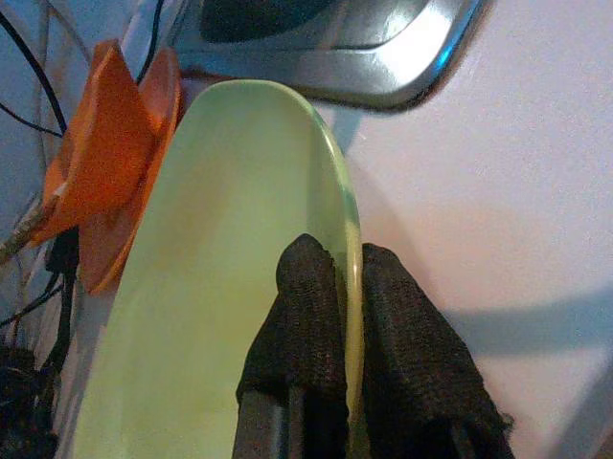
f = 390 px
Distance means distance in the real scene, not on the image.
Q: I want to know how far the spot at pixel column 312, row 322 is from the spot at pixel column 152, row 216.
A: 20.7 cm.
Q: Which of the spot at pixel column 175, row 46 or the spot at pixel column 124, row 378 is the shorter distance from the camera?
A: The spot at pixel column 124, row 378.
Q: quick check: the spot at pixel column 355, row 362 or the spot at pixel column 407, row 44 closer to cam?
A: The spot at pixel column 355, row 362.
Q: Please report the distance between the lens and the spot at pixel column 152, row 216.
A: 24.6 cm.
